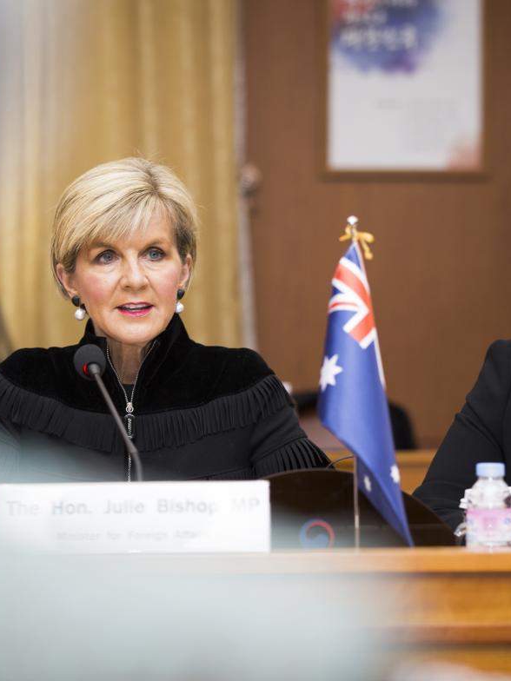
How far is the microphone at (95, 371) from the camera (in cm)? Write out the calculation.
Opposite edges: (77, 349), (143, 478)
Real size parallel to the image plane ~ 14.8 cm
Size in pixels = sqrt((143 - 77)**2 + (478 - 349)**2) = 145 px
Focal length ~ 3030 px
Depth = focal length * real size / size in pixels = 3030 * 14.8 / 145 = 309.3 cm
